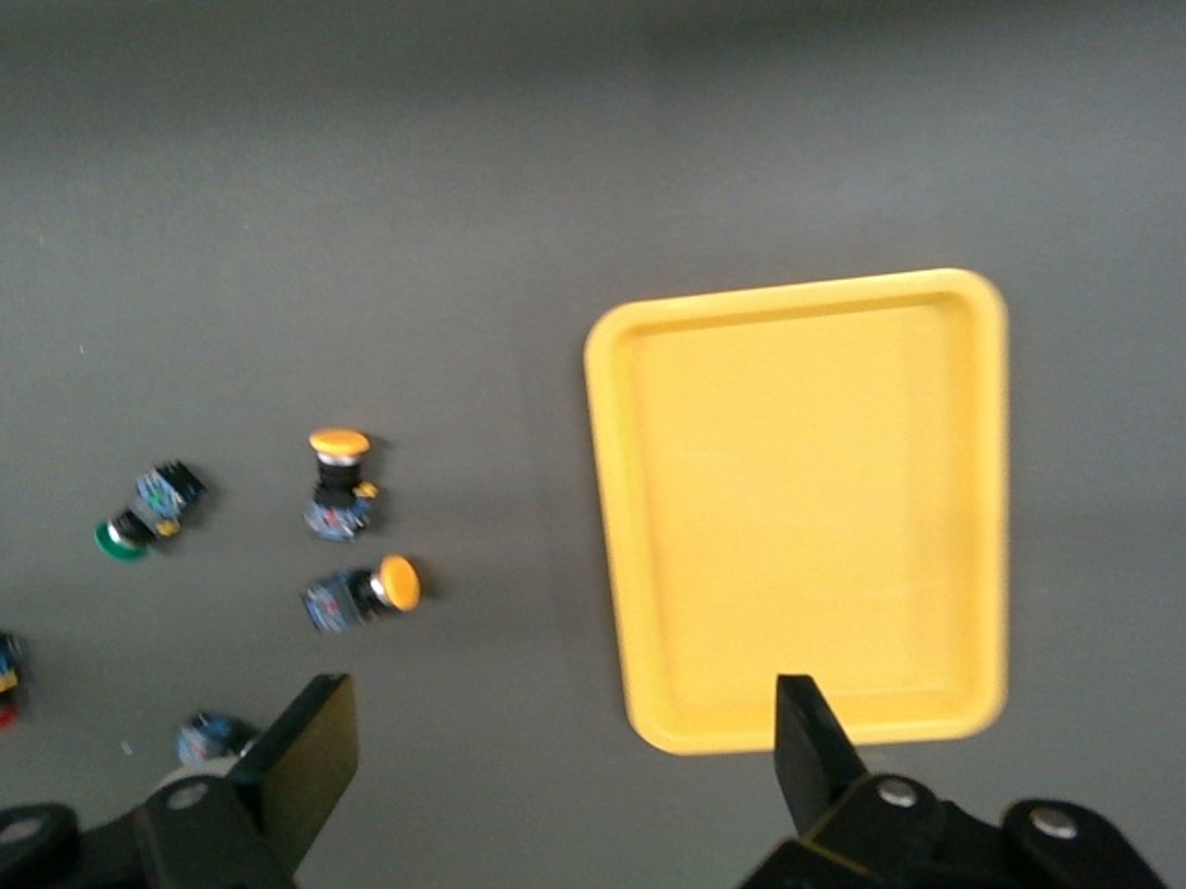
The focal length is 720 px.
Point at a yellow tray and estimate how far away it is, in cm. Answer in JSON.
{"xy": [801, 436], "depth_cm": 50.1}
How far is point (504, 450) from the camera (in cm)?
52.7
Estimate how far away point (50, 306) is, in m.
0.533
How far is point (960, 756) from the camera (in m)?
0.548
